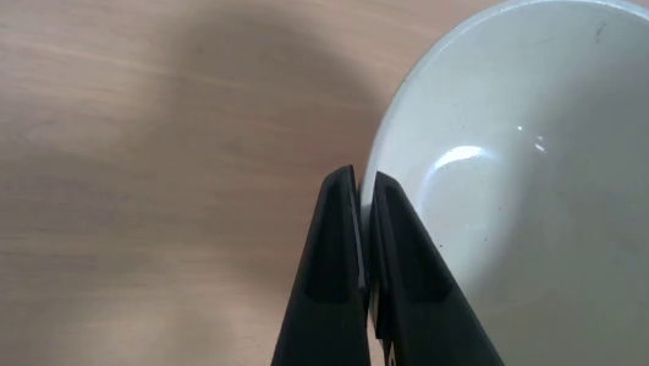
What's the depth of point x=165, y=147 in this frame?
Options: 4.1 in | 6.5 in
6.5 in
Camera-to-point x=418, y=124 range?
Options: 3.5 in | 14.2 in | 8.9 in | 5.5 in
5.5 in
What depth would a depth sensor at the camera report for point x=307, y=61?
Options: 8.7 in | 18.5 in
8.7 in
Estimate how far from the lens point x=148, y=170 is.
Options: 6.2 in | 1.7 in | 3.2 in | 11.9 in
6.2 in
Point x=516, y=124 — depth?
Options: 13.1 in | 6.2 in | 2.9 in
6.2 in
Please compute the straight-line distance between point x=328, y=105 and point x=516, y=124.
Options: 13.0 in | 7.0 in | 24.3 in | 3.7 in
3.7 in
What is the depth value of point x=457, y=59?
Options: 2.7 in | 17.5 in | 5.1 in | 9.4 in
5.1 in
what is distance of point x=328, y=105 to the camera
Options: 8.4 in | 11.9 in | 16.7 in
8.4 in
